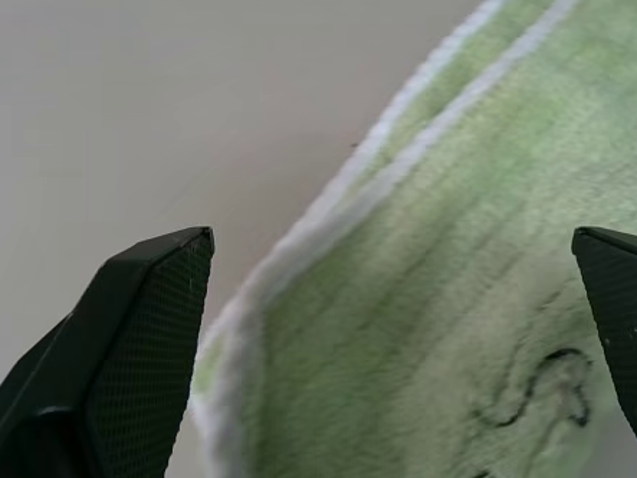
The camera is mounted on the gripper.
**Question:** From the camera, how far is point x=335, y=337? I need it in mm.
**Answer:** 125 millimetres

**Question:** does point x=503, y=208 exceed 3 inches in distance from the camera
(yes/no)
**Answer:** yes

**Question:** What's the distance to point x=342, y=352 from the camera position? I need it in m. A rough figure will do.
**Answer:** 0.12 metres

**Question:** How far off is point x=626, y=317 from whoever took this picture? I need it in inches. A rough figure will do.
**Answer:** 3 inches

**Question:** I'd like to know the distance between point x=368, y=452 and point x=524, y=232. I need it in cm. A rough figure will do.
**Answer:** 6 centimetres

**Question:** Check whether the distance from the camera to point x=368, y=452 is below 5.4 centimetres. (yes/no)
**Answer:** no

